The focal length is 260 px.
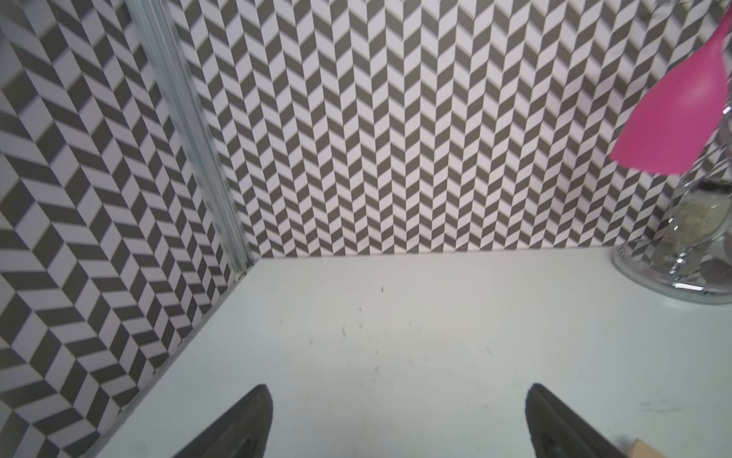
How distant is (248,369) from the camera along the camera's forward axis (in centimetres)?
28.6

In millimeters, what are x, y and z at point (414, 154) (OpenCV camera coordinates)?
(36, -155, 438)

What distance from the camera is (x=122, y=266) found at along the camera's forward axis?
306 mm

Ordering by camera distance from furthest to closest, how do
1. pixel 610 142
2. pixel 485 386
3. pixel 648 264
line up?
pixel 610 142, pixel 648 264, pixel 485 386

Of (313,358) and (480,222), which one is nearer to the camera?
(313,358)

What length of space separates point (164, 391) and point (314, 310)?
17.0cm

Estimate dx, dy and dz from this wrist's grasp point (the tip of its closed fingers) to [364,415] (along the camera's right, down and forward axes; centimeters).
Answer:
(-2.8, 9.4, 14.8)

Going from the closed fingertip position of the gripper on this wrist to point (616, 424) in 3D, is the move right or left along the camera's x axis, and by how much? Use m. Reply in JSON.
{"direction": "right", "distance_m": 0.198}

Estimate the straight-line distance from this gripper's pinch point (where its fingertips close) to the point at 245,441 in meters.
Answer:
0.048

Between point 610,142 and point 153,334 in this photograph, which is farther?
point 610,142

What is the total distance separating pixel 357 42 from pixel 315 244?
320mm

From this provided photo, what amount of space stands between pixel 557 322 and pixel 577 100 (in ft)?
1.106

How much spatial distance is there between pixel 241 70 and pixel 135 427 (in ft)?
1.393

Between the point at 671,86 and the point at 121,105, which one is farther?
the point at 121,105

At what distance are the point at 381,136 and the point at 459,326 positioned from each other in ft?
0.992

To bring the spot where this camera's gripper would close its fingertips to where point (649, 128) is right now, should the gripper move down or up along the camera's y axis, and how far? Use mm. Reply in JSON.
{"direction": "up", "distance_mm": 188}

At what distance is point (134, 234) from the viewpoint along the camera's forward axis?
1.047 feet

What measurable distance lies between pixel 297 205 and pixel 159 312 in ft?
0.805

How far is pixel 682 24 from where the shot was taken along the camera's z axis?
1.218ft

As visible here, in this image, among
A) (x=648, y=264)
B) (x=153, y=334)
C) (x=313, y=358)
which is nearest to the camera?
(x=313, y=358)

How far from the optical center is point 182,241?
0.389 meters

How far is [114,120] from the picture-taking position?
303 millimetres

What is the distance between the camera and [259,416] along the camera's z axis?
85mm

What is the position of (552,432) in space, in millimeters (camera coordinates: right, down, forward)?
(44, 47, 72)

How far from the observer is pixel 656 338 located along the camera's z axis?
30.3cm

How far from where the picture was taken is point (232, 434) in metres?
0.072

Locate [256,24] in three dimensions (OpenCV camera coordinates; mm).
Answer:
(-190, -291, 351)
